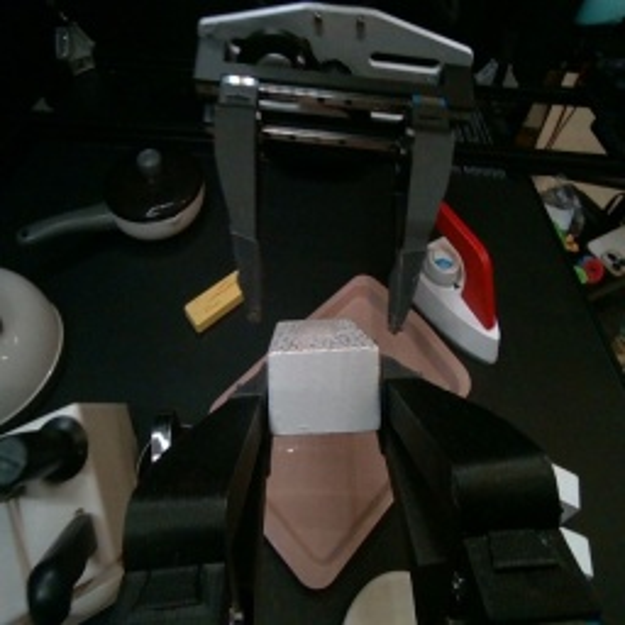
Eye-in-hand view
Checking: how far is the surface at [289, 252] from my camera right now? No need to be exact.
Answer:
~47 cm.
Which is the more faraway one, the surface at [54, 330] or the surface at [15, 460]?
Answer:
The surface at [54, 330].
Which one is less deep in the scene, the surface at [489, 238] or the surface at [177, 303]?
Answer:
The surface at [177, 303].
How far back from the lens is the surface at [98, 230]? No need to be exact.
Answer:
~46 cm.
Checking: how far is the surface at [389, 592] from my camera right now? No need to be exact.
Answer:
~28 cm.
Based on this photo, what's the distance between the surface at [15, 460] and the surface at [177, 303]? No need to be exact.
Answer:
~29 cm.
